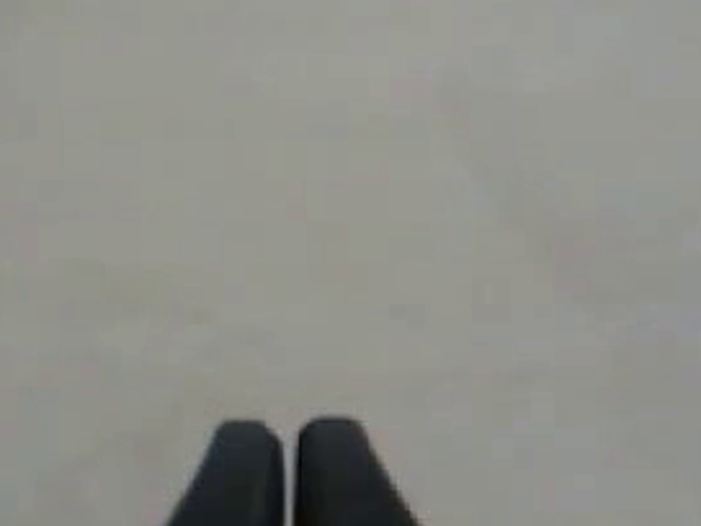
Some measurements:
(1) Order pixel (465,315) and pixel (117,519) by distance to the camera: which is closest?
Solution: pixel (117,519)
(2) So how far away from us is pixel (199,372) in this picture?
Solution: approximately 0.37 meters
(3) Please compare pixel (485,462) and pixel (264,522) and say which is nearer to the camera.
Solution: pixel (264,522)
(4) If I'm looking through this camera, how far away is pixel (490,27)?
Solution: approximately 0.54 meters
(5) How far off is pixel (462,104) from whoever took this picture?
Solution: approximately 0.49 meters
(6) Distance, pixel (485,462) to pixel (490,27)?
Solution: approximately 0.25 meters
